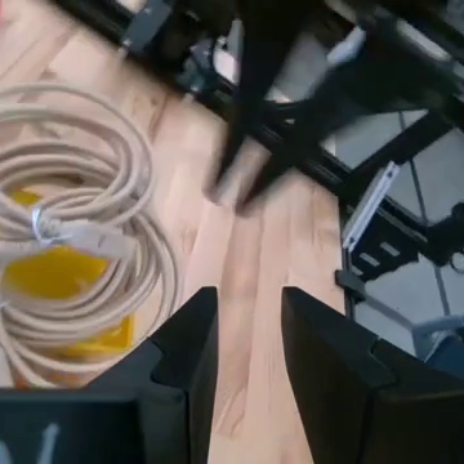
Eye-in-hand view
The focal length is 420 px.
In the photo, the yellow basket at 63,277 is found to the left of the gripper.
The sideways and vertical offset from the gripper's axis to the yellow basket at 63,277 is 13.7 cm to the left and 9.6 cm down.
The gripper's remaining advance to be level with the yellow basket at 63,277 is 21.9 cm.
